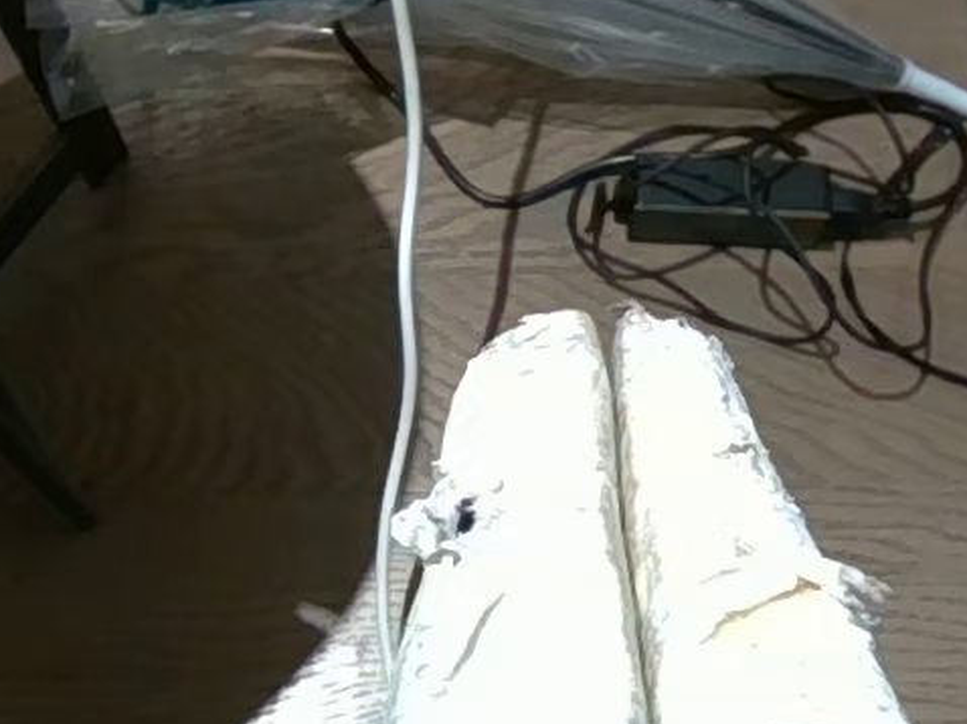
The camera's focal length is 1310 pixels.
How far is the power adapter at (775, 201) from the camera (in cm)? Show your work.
Real size ~ 14.9 cm
Edge pixels: (616, 201), (881, 201)
Apparent size = 881 - 616 = 265 px
Depth = focal length * real size / apparent size = 1310 * 14.9 / 265 = 73.7 cm
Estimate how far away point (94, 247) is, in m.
0.790
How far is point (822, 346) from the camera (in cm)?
71.1
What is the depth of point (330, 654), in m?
0.672
